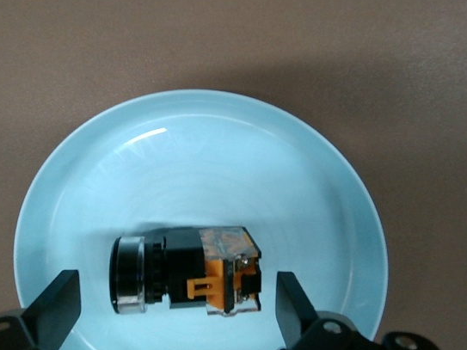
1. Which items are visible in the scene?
A plate, an electrical switch component, gripper jaws and a brown surface.
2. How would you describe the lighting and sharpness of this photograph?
The lighting is rather dim and the image is slightly soft, though its contents remain clearly discernible.
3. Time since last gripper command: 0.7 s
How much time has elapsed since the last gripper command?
0.7 s
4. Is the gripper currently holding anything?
No, the gripper's jaws are open and are not holding anything.
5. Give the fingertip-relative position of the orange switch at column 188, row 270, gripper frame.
Right by 6 mm, up by 17 mm, back by 17 mm
